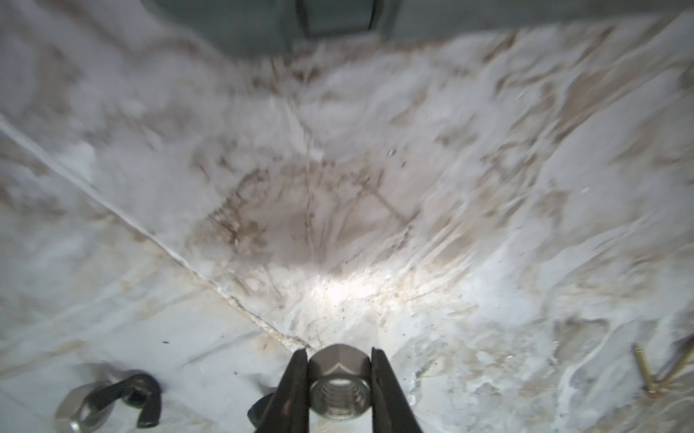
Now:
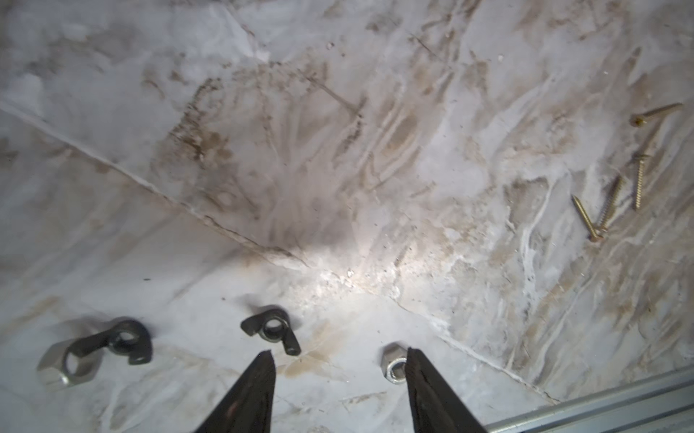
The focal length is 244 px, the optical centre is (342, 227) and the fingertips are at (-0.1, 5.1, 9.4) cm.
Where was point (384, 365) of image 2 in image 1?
out of view
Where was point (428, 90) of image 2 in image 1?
[491, 213]
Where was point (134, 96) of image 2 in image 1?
[180, 176]
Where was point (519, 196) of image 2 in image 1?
[571, 334]
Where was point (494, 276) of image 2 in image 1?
[522, 406]
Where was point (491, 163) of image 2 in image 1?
[547, 296]
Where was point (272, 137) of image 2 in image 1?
[311, 234]
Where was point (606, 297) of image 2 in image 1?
out of view
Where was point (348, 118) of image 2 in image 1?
[396, 227]
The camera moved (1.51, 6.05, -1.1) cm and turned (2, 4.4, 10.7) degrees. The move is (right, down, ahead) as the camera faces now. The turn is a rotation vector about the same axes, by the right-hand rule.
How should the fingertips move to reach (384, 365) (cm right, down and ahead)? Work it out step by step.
Same point in image 1: out of view, so can't triangulate
Estimated depth: about 17.8 cm
Right of the camera: about 3.1 cm
Down from the camera: about 9.4 cm
Offset = (right, down, depth) - fingertips = (3.1, 9.4, 17.8) - (-0.1, 5.1, 9.4) = (3.2, 4.3, 8.4) cm
Between the fingers? no
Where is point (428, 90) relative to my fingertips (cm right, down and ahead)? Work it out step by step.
Same point in image 1: (491, 213)
Lens distortion: small
Corrected for the turn = (491, 213) rotated by (-2, -4.4, -10.7) degrees = (462, 197)
Disparity in y = 197 - 90 = 107 px
Pixels from centre = 197 - 227 = -30 px
Depth = (focal length * move down - pixels from centre * move ahead) / disparity = (244 * 6.05 - (-30) * (-1.1)) / 107 = (1476.2 - 33) / 107 = 1443.2 / 107 = 13.5 cm
Right of the camera: about 4.8 cm
Down from the camera: about -7.1 cm
Offset = (right, down, depth) - fingertips = (4.8, -7.1, 13.5) - (-0.1, 5.1, 9.4) = (4.9, -12.2, 4.1) cm
Between the fingers? no
